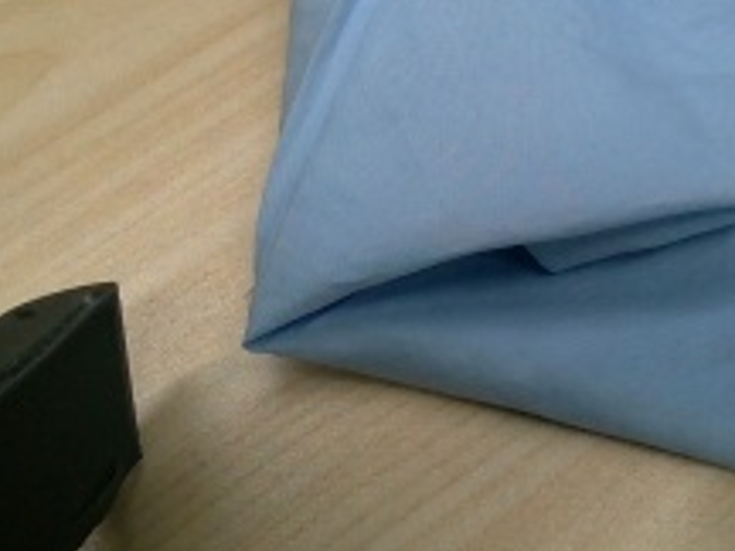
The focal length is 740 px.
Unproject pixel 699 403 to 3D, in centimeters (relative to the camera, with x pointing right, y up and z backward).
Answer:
(4.0, -1.5, -8.6)

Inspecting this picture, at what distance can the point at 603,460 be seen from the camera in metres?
0.091

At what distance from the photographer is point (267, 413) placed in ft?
0.329

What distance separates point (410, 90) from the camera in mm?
94

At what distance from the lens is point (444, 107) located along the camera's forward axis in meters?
0.093

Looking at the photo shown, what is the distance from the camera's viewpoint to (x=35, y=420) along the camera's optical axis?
2.75 inches

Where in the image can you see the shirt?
(583,124)

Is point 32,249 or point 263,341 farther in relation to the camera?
point 32,249

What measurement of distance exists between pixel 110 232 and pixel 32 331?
4.2 cm

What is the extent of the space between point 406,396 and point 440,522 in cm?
1.6

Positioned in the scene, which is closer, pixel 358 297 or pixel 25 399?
pixel 25 399

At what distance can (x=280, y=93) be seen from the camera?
125 millimetres

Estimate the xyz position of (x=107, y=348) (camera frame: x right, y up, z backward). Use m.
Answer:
(-0.028, -0.008, -0.081)

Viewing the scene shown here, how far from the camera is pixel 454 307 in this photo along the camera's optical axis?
3.60 inches

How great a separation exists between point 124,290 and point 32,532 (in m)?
0.046

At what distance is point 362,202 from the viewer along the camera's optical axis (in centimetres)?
8.9

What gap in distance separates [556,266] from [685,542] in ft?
0.124
